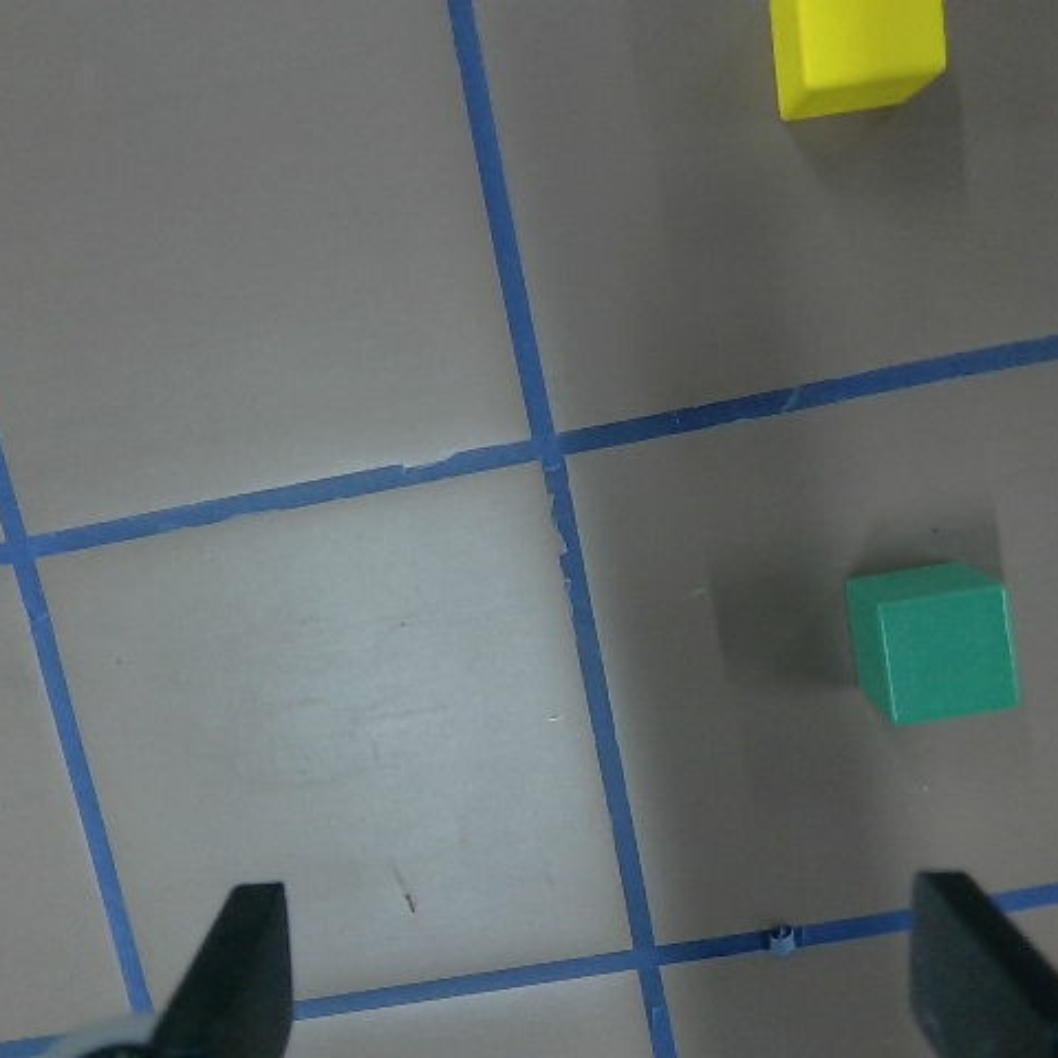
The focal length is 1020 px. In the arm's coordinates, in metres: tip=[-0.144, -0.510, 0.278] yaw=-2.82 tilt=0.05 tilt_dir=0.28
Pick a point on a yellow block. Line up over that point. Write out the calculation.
Yellow block: at (847, 54)
Going straight down, the gripper lands at: (580, 592)
Gap right in the image ≈ 0.095 m
Gap up in the image ≈ 0.200 m
Image right, in the arm's axes = (cos(yaw), sin(yaw)) = (cos(-2.82), sin(-2.82)) = (-0.949, -0.316)
Image up, in the arm's axes = (-sin(yaw), cos(yaw)) = (0.316, -0.949)
Move = gap right × image right + gap up × image up = 0.095 × (-0.949, -0.316) + 0.200 × (0.316, -0.949) = (-0.027, -0.220) m
Target = tip + move = (-0.144, -0.510) + (-0.027, -0.220) = (-0.171, -0.730) m
Length of the move = √((-0.027)² + (-0.220)²) = 0.222 m
Lined up before moving (within 0.02 m)? 0.222 ≥ 0.02, so no
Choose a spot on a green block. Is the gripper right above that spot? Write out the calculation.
Green block: at (931, 627)
Going straight down, the gripper lands at: (580, 592)
Gap right in the image ≈ 0.133 m
Gap up in the image ≈ -0.005 m
Image right, in the arm's axes = (cos(yaw), sin(yaw)) = (cos(-2.82), sin(-2.82)) = (-0.949, -0.316)
Image up, in the arm's axes = (-sin(yaw), cos(yaw)) = (0.316, -0.949)
Move = gap right × image right + gap up × image up = 0.133 × (-0.949, -0.316) + (-0.005) × (0.316, -0.949) = (-0.128, -0.037) m
Target = tip + move = (-0.144, -0.510) + (-0.128, -0.037) = (-0.272, -0.547) m
Length of the move = √((-0.128)² + (-0.037)²) = 0.133 m
Lined up (within 0.02 m)? 0.133 ≥ 0.02, so no
